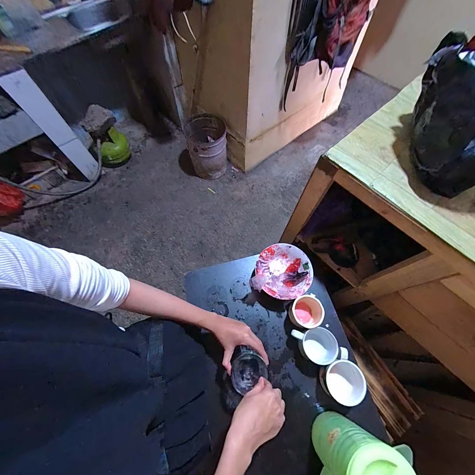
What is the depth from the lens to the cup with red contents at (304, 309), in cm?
57.3
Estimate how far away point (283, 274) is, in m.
0.59
